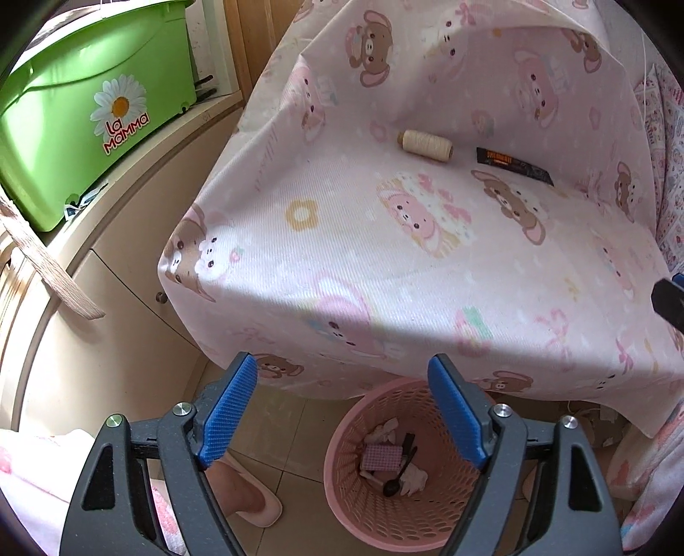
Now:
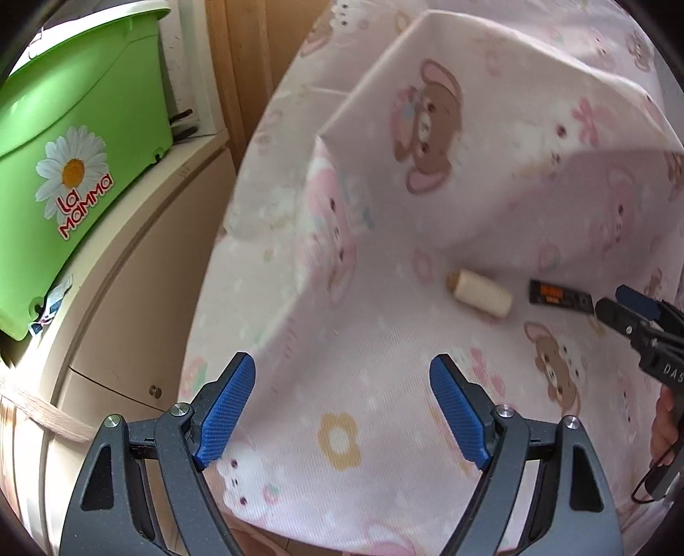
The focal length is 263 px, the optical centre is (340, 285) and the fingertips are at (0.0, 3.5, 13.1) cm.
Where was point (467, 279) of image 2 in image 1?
[410, 133]
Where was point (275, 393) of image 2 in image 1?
[258, 191]
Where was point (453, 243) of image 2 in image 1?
[400, 115]
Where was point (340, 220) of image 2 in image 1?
[312, 92]
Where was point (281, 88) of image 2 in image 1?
[281, 42]
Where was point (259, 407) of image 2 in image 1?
[242, 200]
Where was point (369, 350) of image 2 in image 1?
[333, 169]
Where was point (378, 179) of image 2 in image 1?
[340, 78]
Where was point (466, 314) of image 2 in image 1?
[415, 158]
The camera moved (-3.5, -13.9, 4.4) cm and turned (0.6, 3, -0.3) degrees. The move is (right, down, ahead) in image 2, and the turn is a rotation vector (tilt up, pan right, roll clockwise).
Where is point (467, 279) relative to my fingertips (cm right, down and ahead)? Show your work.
Match in image 1: (410, 133)
Lens distortion: too large to triangulate
Depth by eye ~ 17.8 cm
Right of the camera ~ 9.3 cm
Down from the camera ~ -0.4 cm
Offset = (right, down, depth) - fingertips = (9.3, -0.4, 17.8) - (0.0, 3.5, 13.1) = (9.3, -3.9, 4.7) cm
Between the fingers? no
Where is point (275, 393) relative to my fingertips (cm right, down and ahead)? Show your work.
Match in image 1: (258, 191)
Lens distortion: too large to triangulate
Depth by eye ~ 14.3 cm
Right of the camera ~ -3.8 cm
Down from the camera ~ 6.3 cm
Offset = (right, down, depth) - fingertips = (-3.8, 6.3, 14.3) - (0.0, 3.5, 13.1) = (-3.8, 2.8, 1.2) cm
Between the fingers? no
